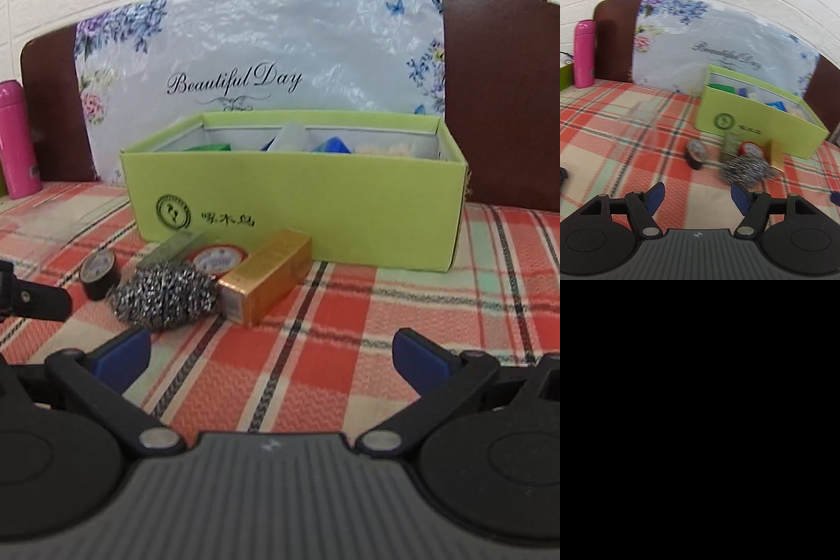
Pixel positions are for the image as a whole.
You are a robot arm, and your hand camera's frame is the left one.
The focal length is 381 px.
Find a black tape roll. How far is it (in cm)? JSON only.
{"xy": [99, 273], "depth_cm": 27.2}
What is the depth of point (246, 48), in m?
0.391
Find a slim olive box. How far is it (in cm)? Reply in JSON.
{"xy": [172, 247], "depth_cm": 29.0}
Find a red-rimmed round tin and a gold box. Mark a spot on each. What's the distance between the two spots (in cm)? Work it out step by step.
Red-rimmed round tin: pixel (215, 260), depth: about 27.8 cm
Gold box: pixel (266, 275), depth: about 23.7 cm
Difference across the image: about 3.8 cm
Depth difference = 27.8 - 23.7 = 4.1 cm
Distance = sqrt(difference across the image^2 + depth difference^2) = sqrt(3.8^2 + 4.1^2) = 5.6 cm
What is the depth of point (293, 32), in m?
0.368
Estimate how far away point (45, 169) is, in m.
0.584
